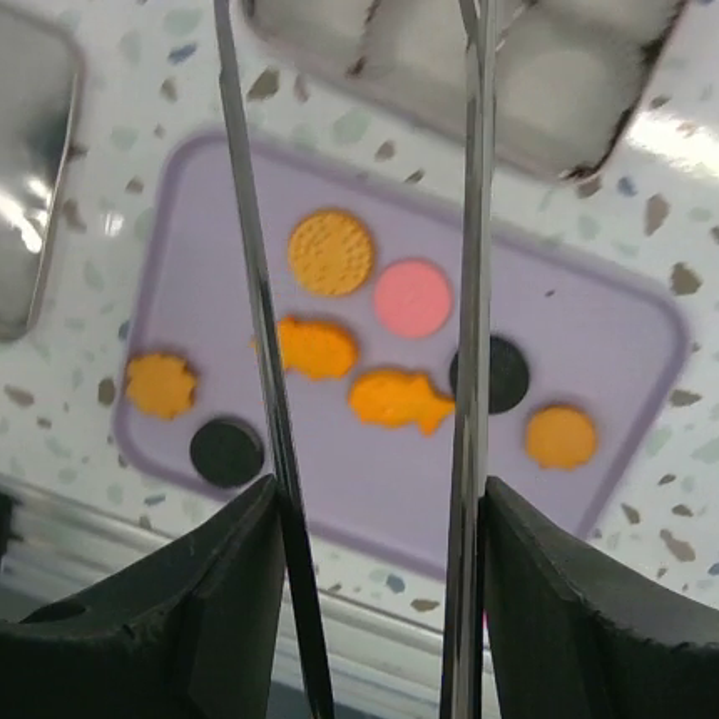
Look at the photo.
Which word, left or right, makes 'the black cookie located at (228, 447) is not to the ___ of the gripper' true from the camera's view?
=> Right.
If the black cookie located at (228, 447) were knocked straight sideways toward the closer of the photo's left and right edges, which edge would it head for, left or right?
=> Left.
